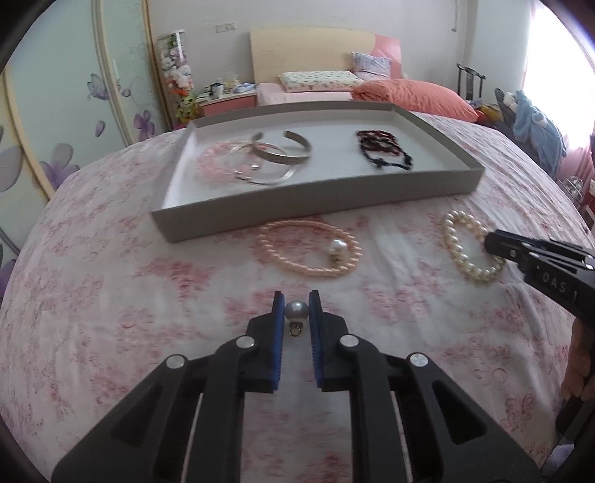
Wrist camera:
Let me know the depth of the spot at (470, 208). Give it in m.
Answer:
About 0.187 m
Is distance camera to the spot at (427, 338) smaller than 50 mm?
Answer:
No
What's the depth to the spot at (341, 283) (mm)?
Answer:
About 141 mm
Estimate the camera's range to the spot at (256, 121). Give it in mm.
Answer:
About 290 mm
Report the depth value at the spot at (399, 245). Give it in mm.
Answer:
About 159 mm
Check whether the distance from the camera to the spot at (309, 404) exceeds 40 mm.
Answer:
Yes
